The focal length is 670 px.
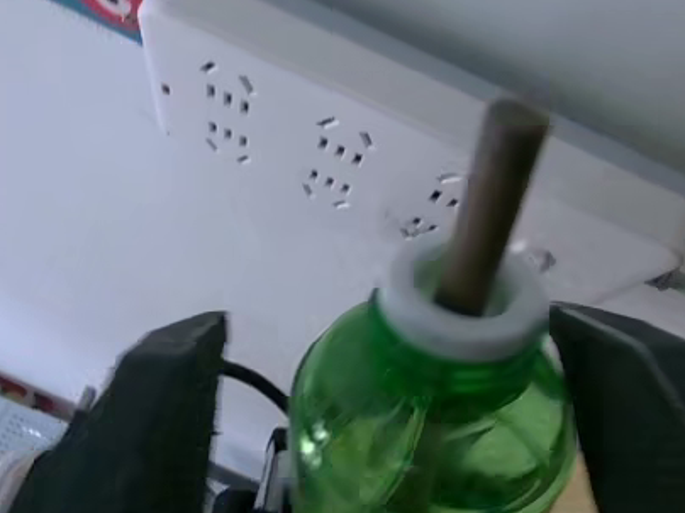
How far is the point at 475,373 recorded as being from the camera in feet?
0.279

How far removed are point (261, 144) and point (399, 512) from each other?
0.182 m

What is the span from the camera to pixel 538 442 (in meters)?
0.091

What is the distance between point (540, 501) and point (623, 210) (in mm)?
142

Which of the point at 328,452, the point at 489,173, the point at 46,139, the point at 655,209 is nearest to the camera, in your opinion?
the point at 489,173

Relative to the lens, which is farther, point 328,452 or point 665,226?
point 665,226

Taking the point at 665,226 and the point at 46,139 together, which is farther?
the point at 46,139

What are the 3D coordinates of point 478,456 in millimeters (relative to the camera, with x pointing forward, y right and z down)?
(90, 18, 27)

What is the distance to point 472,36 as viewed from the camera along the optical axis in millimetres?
217

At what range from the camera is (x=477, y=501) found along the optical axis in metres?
0.090

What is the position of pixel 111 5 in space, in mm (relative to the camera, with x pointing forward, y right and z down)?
(259, -91, -98)

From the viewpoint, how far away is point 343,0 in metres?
0.224

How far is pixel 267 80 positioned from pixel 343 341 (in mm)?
142

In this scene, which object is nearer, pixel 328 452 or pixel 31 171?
pixel 328 452

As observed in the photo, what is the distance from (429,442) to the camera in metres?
0.090

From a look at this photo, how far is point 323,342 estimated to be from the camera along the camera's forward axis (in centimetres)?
10.2

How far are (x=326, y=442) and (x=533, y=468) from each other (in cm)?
2.9

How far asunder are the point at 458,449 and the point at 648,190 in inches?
6.06

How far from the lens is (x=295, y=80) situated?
0.214 metres

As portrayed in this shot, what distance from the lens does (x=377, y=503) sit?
0.300ft

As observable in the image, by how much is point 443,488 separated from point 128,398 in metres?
0.044

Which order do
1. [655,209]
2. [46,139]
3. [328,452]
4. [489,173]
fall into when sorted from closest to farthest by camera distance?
[489,173] → [328,452] → [655,209] → [46,139]

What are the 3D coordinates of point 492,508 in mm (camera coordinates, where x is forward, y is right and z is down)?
(91, 20, 35)
